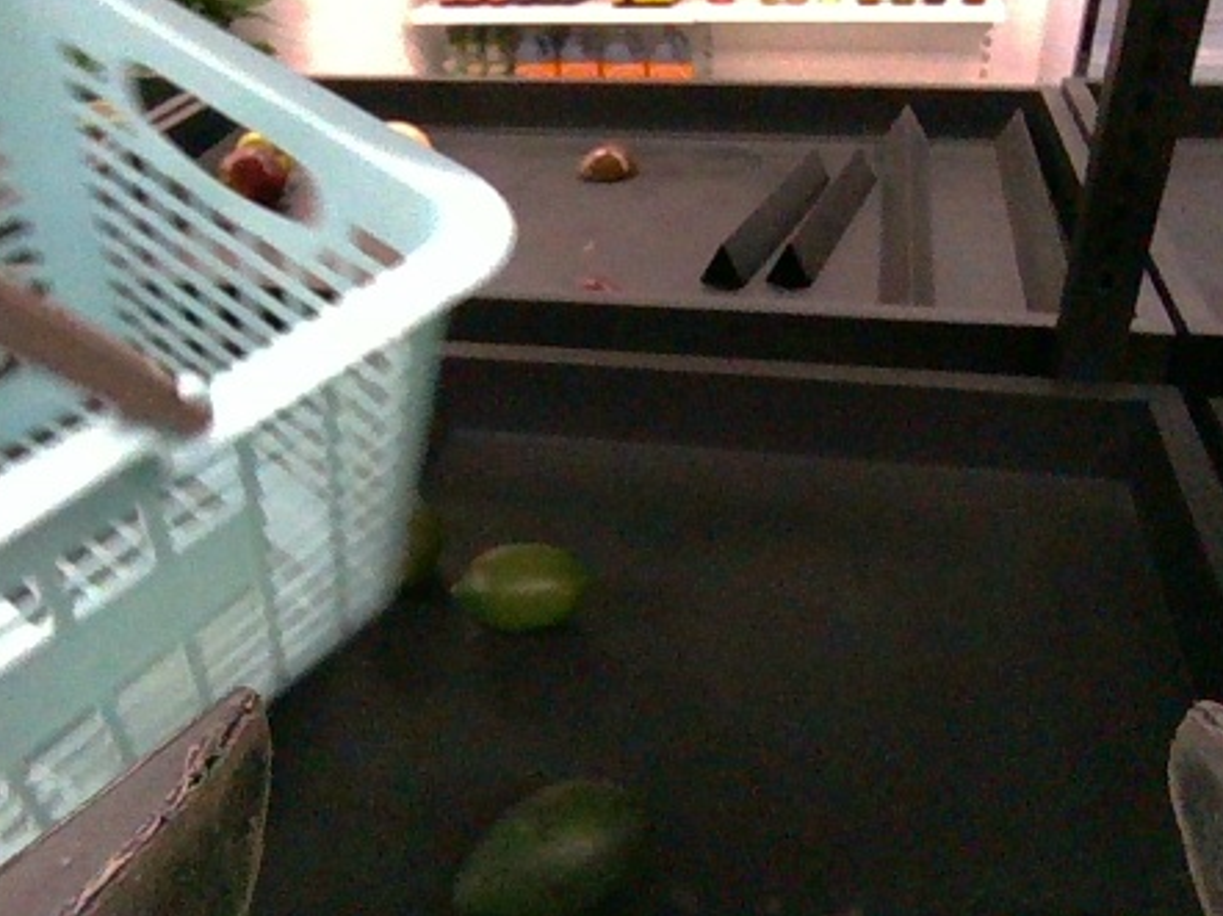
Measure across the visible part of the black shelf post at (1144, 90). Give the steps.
True span ≈ 4.9 cm
Opposite edges: (1107, 82), (1183, 100)
Apparent span = √((1183 - 1107)² + (100 - 82)²) = 78 px
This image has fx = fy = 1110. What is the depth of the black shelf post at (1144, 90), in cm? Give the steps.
Distance = focal length × true span / apparent span = 1110 × 4.9 / 78 = 69.7 cm
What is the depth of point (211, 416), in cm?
26.8
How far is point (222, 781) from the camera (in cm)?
8.8
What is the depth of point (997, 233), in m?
1.232
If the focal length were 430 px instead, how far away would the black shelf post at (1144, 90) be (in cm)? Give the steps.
Distance = focal length × true span / apparent span = 430 × 4.9 / 78 = 27.0 cm
